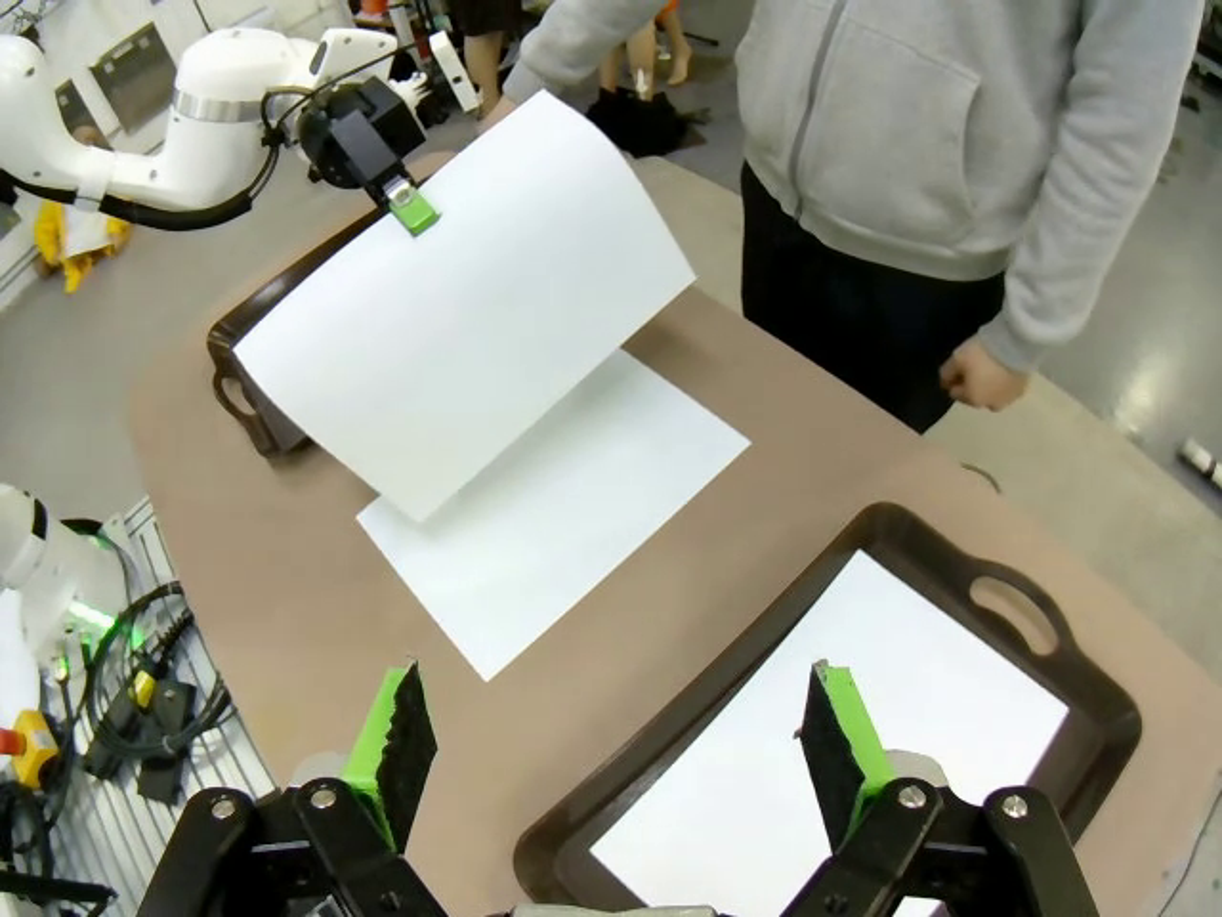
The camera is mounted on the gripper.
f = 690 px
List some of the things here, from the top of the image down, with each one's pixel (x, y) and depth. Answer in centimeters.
brown plastic tray: [272, 434]; 66.9 cm
brown plastic tray: [1100, 732]; 39.4 cm

